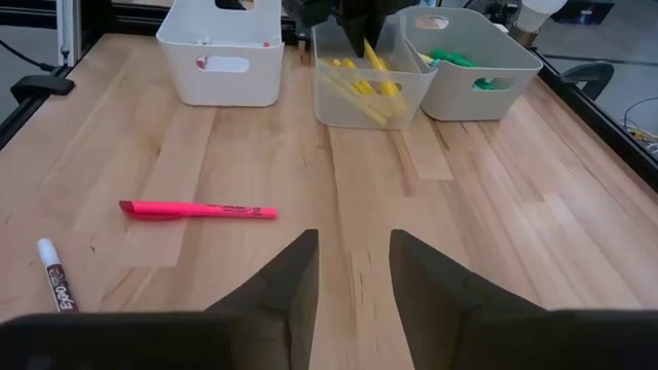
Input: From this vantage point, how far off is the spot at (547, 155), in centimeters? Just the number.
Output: 41.9
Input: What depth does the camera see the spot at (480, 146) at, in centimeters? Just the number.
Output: 41.6
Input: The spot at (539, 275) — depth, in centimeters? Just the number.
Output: 29.5
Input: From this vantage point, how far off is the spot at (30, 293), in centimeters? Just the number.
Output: 23.8
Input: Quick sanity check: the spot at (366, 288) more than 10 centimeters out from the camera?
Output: yes
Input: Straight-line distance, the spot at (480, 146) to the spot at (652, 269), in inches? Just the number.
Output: 7.9
